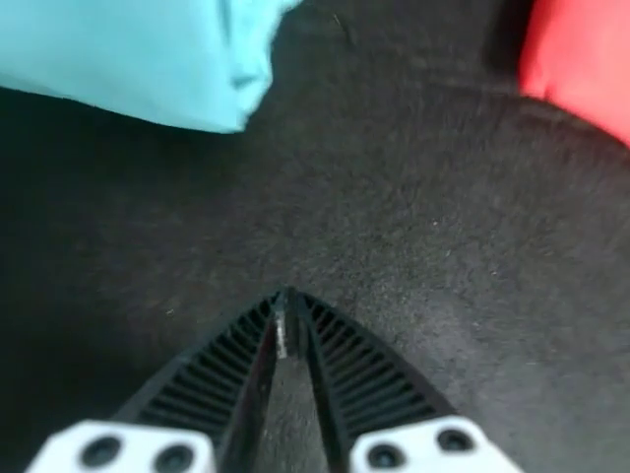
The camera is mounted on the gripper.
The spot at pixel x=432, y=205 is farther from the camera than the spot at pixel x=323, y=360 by 4.3 inches.
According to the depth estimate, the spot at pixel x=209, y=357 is 4.0 inches from the camera.
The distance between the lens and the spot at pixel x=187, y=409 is 3.4 inches.
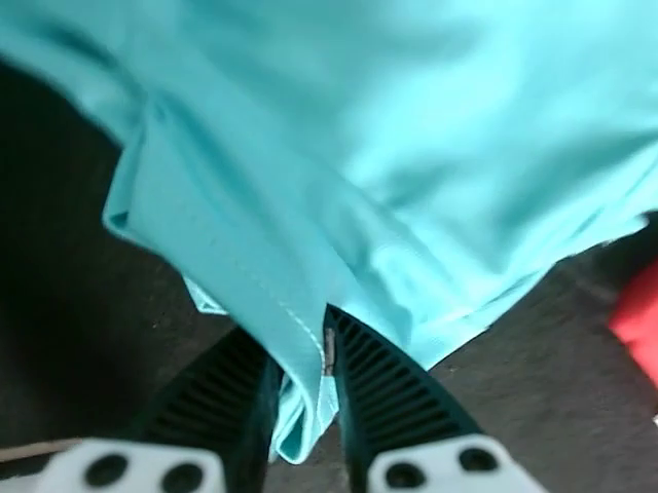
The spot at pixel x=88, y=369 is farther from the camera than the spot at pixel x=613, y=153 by 1.7 inches.
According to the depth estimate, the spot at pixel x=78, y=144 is 6.5 inches from the camera.
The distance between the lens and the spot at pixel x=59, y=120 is 6.3 inches.
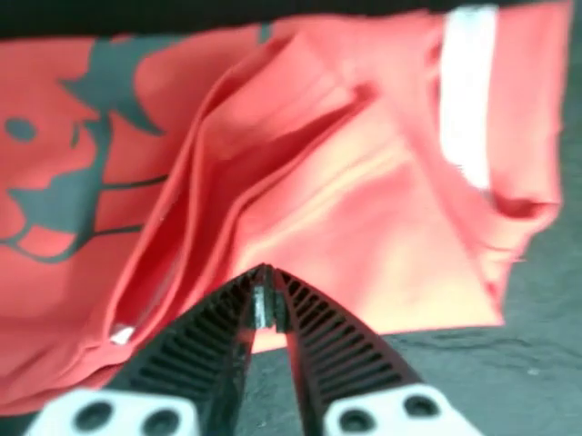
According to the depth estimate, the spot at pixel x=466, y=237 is 5.7 inches from the camera.
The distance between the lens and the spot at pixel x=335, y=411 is 2.9 inches.
